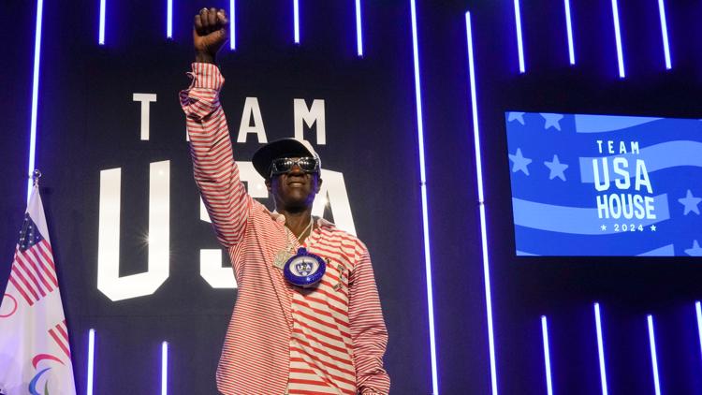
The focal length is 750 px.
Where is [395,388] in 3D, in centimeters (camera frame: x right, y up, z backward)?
(23, -98, -384)

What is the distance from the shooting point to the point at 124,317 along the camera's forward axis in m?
3.70

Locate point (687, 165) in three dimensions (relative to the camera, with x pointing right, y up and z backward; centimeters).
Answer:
(201, 19, -448)

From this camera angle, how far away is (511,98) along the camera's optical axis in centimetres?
436

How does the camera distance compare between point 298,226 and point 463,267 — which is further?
point 463,267

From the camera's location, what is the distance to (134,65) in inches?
157

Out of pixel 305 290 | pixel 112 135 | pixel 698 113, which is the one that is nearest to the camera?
pixel 305 290

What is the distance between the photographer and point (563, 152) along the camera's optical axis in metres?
4.36

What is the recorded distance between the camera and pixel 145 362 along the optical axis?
3666 millimetres

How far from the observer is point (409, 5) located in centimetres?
436

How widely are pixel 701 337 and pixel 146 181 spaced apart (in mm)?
3157

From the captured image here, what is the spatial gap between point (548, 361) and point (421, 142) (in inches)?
53.8

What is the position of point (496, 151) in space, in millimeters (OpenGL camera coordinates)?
(825, 263, -4254)

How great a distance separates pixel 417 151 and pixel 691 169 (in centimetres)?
169

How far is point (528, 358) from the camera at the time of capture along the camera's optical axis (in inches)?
159

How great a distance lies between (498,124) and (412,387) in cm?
156

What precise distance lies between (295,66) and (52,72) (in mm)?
1267

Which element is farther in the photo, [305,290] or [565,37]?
[565,37]

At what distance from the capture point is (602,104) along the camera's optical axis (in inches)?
176

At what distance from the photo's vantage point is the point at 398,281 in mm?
3951

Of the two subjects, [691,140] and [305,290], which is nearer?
[305,290]

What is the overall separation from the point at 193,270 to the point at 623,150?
8.43 ft

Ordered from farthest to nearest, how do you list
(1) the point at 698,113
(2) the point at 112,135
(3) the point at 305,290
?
(1) the point at 698,113, (2) the point at 112,135, (3) the point at 305,290
